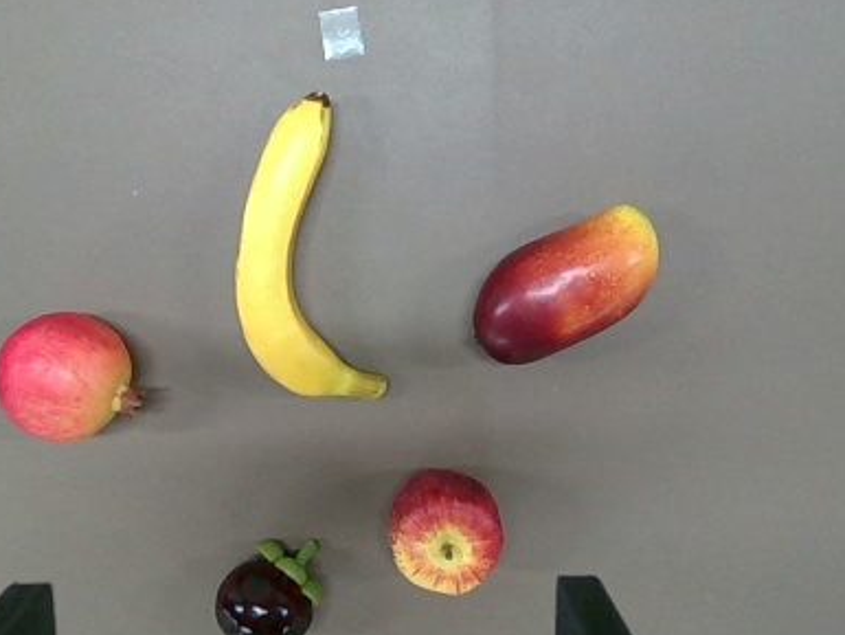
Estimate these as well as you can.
Would a robot be mistaken if it reported that the mango-like fruit at (569, 284) appears right of the banana in the camera image?
[A] yes
[B] no
=> [B]
If the apple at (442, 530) were moved halfway toward the banana, would it then be left of the banana in the camera's view?
[A] no
[B] yes
=> [A]
Scanning the image from right to left, is the mango-like fruit at (569, 284) passed before the apple?
[A] yes
[B] no
=> [A]
If the photo is rotated 90 degrees clockwise, which ends up farther right: the banana or the apple?
[A] the apple
[B] the banana
=> [B]
